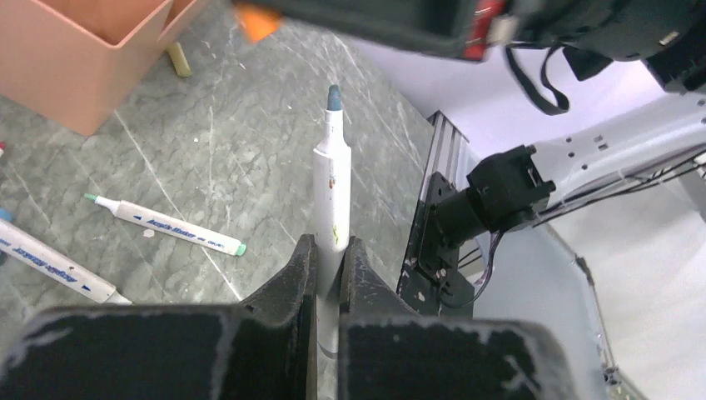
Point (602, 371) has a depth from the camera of 65 cm.
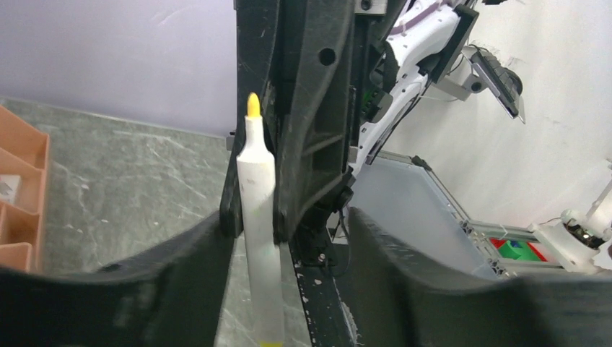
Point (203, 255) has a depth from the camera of 10 cm.
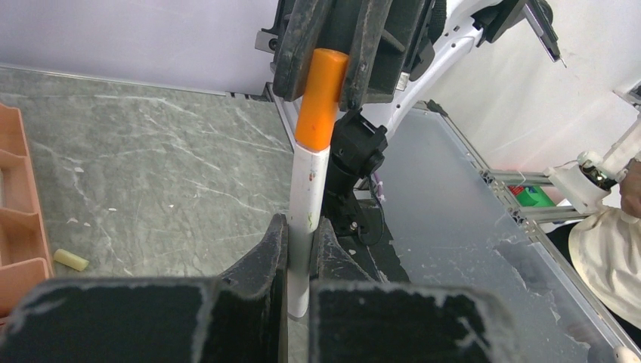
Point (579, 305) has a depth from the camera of 63 cm.
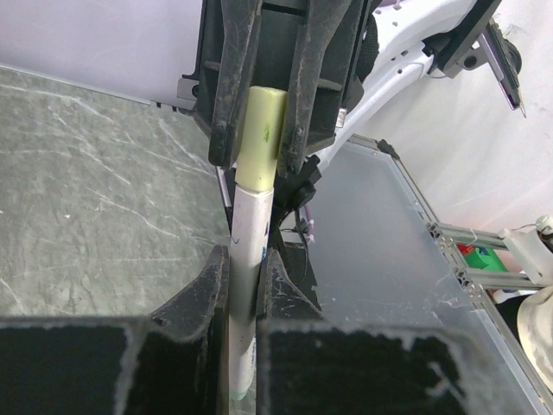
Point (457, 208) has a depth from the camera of 190 cm.
